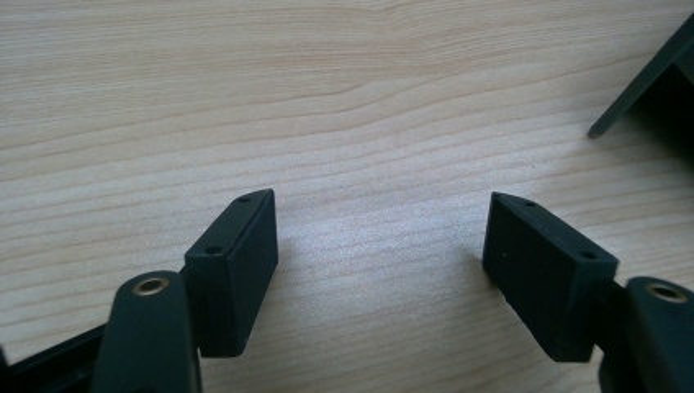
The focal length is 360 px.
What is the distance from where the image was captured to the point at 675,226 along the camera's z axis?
0.113 meters

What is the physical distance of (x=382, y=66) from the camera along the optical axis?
14.9 cm

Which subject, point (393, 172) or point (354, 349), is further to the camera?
point (393, 172)

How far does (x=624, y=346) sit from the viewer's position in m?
0.054

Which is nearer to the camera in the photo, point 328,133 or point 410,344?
point 410,344

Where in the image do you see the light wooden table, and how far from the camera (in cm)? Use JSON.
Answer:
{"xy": [344, 99], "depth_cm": 14.0}

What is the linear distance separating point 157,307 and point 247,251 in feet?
0.068

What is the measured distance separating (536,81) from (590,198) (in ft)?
0.184

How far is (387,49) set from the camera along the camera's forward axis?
155 millimetres

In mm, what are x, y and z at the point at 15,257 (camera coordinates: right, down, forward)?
(-101, 19, 108)

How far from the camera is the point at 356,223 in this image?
0.375 ft

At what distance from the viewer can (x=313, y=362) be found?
0.095m

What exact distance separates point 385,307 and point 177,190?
0.078 m

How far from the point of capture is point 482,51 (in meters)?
0.155

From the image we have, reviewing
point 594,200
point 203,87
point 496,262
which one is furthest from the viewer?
point 203,87

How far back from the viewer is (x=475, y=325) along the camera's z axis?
0.099 meters

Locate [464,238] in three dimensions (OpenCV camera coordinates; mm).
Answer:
(37, 13, 112)

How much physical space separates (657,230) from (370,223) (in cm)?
9.1
